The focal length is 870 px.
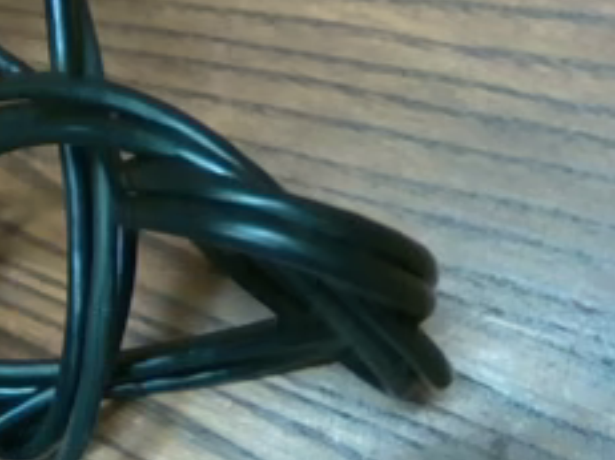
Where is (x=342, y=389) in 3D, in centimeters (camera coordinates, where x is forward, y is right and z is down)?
(16.7, 0.6, 3.1)

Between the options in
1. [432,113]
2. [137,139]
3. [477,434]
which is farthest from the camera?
[432,113]

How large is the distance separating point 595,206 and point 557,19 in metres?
0.04

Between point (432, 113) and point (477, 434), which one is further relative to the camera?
point (432, 113)

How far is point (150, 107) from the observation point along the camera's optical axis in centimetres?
12.6

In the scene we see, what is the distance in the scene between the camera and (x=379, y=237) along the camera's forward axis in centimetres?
12.8

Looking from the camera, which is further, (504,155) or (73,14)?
(504,155)

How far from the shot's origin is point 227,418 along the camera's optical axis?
16.9cm

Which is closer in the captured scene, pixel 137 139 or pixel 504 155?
pixel 137 139

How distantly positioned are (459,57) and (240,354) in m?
0.08

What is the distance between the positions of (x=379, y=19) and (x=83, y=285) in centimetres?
9.0

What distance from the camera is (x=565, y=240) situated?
0.551ft

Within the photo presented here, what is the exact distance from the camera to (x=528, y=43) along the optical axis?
181mm

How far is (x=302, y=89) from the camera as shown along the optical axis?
187 millimetres

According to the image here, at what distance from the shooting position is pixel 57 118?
130mm

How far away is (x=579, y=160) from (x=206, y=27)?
8.5cm

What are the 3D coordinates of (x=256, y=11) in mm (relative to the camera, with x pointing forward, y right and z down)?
(195, -12, -49)

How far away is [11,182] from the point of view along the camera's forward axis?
193 mm

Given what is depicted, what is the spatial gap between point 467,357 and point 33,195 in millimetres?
100

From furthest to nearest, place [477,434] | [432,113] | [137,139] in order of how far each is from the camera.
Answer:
[432,113], [477,434], [137,139]

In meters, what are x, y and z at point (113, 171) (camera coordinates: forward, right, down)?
(0.133, -0.030, -0.009)

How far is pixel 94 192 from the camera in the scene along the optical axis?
134 millimetres
